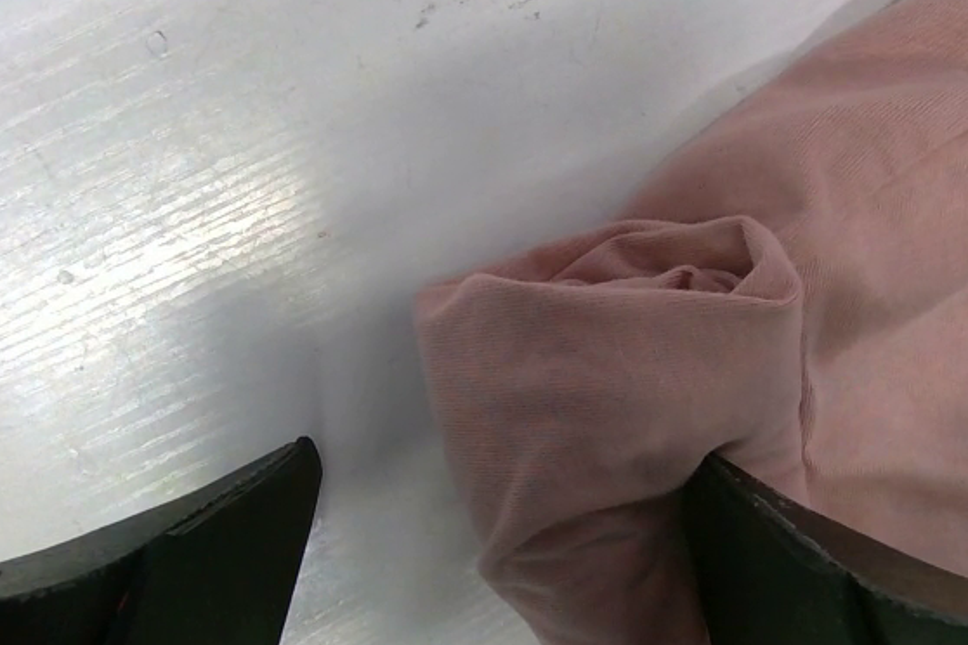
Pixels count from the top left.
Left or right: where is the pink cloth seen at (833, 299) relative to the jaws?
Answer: Right
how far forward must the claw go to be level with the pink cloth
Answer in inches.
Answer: Approximately 1.1 inches
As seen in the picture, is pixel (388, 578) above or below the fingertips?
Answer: Below
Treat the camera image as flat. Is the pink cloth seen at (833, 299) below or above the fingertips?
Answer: Above
